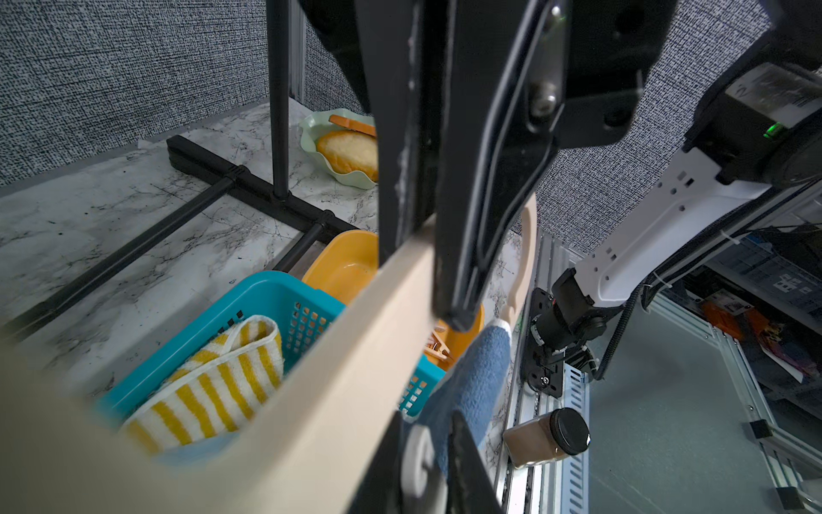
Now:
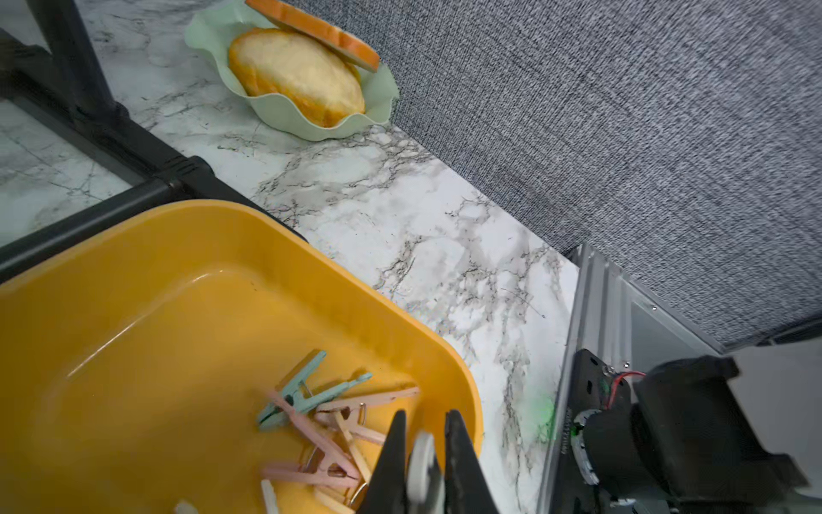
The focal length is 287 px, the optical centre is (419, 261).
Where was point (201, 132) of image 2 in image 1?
[310, 194]
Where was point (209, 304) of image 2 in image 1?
[350, 279]
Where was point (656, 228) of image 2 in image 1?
[577, 213]
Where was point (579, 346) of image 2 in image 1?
[535, 286]
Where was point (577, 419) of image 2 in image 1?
[533, 319]
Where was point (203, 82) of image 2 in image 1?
[299, 163]
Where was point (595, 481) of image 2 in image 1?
[542, 343]
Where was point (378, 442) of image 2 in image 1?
[438, 330]
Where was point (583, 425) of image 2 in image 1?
[536, 321]
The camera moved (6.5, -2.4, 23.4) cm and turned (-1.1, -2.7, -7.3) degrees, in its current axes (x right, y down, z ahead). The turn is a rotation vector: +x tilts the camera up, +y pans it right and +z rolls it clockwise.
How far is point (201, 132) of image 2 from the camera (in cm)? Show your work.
In image 1: (310, 194)
Lens distortion: small
Corrected for the turn = (310, 194) rotated by (1.1, 2.7, 7.3) degrees = (334, 177)
Disparity in x = 334 - 201 = 133 px
Pixels from centre = 334 - 419 = -85 px
Depth = (focal length * move right - pixels from centre * move ahead) / disparity = (287 * 6.5 - (-85) * 23.4) / 133 = (1865.5 - (-1989)) / 133 = 3854.5 / 133 = 29.0 cm
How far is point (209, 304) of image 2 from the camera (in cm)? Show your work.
In image 1: (350, 279)
Lens distortion: small
Corrected for the turn = (350, 279) rotated by (1.1, 2.7, 7.3) degrees = (363, 265)
Disparity in x = 363 - 209 = 154 px
Pixels from centre = 363 - 419 = -56 px
Depth = (focal length * move right - pixels from centre * move ahead) / disparity = (287 * 6.5 - (-56) * 23.4) / 154 = (1865.5 - (-1310.4)) / 154 = 3175.9 / 154 = 20.6 cm
